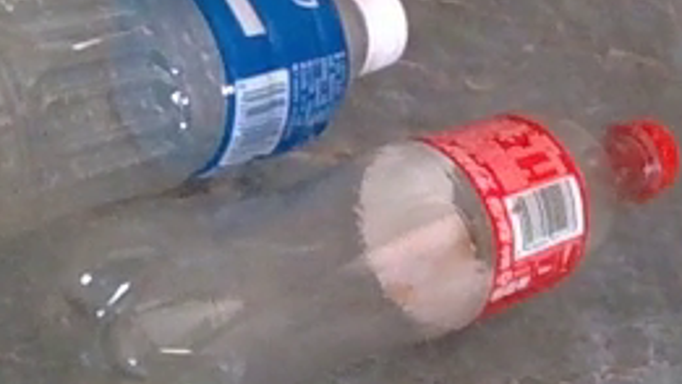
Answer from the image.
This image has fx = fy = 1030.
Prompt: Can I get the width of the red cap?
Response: approx. 0.027 m

